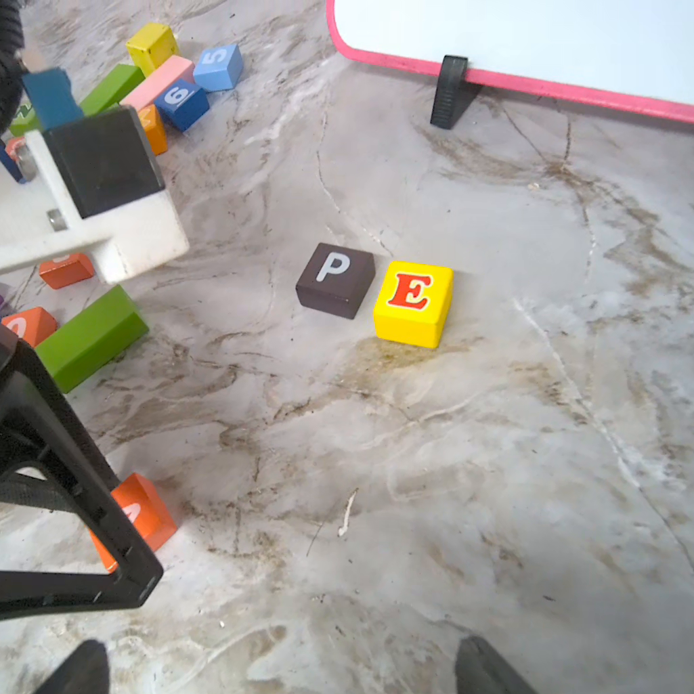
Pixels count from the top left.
If a sideways scanning beam hits the blue cube at (x=218, y=69) after the yellow cube at (x=411, y=306), is it travelling toward the left or right?

Left

Scrolling through this picture from its lower end, which of the block at (x=335, y=280) or the blue cube at (x=218, y=69) do you come across first?

The block

Sorting objects by depth in ascending order, with depth measured from the camera, which comes first, the blue cube at (x=218, y=69) or the yellow cube at (x=411, y=306)?

The yellow cube

If the aim is to nudge the blue cube at (x=218, y=69) so it ends up nearer the block at (x=335, y=280), should the gripper contact the blue cube at (x=218, y=69) on its left or right side from the camera's perspective?

Left

If a background remover erased everything farther away than the nearer of the blue cube at (x=218, y=69) and the block at (x=335, y=280), would the blue cube at (x=218, y=69) be erased?

Yes

